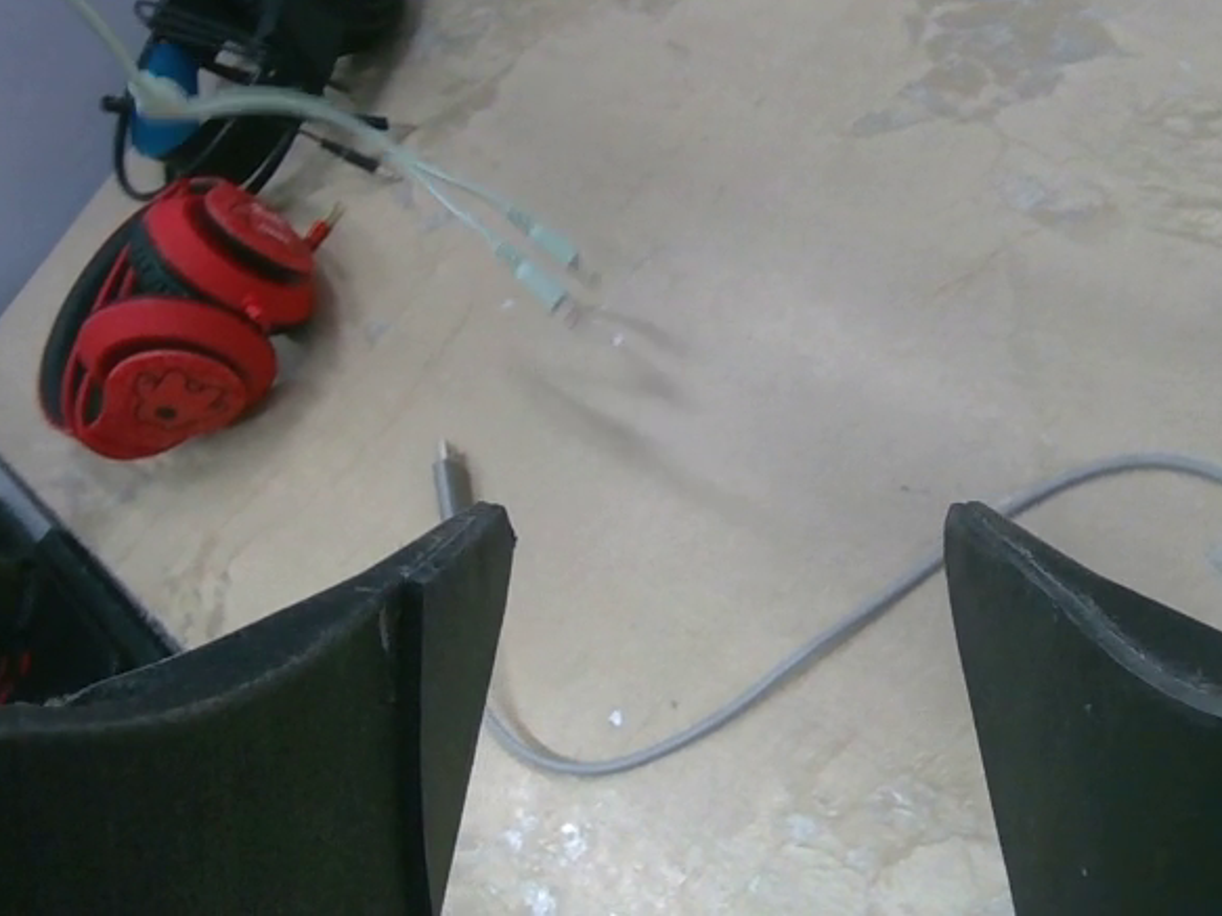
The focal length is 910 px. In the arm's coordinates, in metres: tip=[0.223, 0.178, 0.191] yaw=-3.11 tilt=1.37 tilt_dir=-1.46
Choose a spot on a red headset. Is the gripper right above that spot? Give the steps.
Red headset: at (198, 281)
Where the gripper would land: (946, 700)
Error right in the image ≈ -0.321 m
Error up in the image ≈ 0.204 m
Image right, in the arm's axes = (cos(yaw), sin(yaw)) = (cos(-3.11), sin(-3.11)) = (-1.000, -0.032)
Image up, in the arm's axes = (-sin(yaw), cos(yaw)) = (0.032, -1.000)
Move = error right × image right + error up × image up = -0.321 × (-1.000, -0.032) + 0.204 × (0.032, -1.000) = (0.328, -0.194) m
Target = tip + move = (0.223, 0.178) + (0.328, -0.194) = (0.551, -0.016) m
Distance to move = √(0.328² + (-0.194)²) = 0.381 m
Lined up (within 0.02 m)? 0.381 ≥ 0.02, so no
